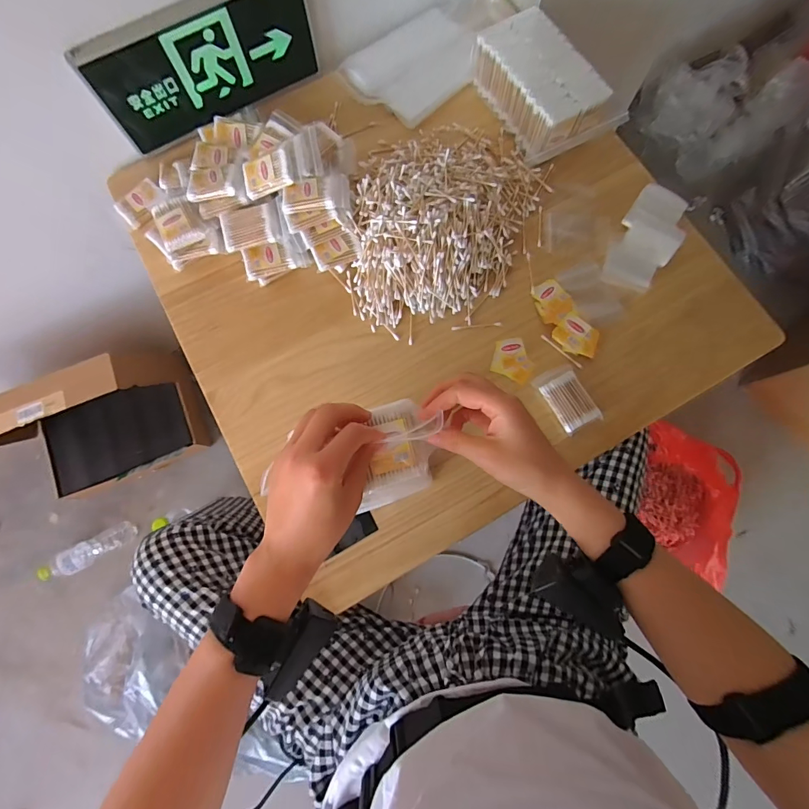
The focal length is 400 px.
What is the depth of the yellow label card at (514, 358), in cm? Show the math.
Endpoints: (518, 338), (518, 384)
Physical size ≈ 6.8 cm
Size in pixels = 384 - 338 = 46 px
Depth = focal length × physical size / size in pixels = 400 × 6.8 / 46 = 59.1 cm
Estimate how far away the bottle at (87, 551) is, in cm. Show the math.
Endpoints: (37, 578), (137, 526)
Physical size ≈ 27.8 cm
Size in pixels = √((137 - 37)² + (578 - 526)²) = 113 px
Depth = focal length × physical size / size in pixels = 400 × 27.8 / 113 = 98.4 cm
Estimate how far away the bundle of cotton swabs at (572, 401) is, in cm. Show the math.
Endpoints: (550, 372), (585, 425)
Physical size ≈ 8.9 cm
Size in pixels = √((585 - 550)² + (425 - 372)²) = 64 px
Depth = focal length × physical size / size in pixels = 400 × 8.9 / 64 = 55.6 cm
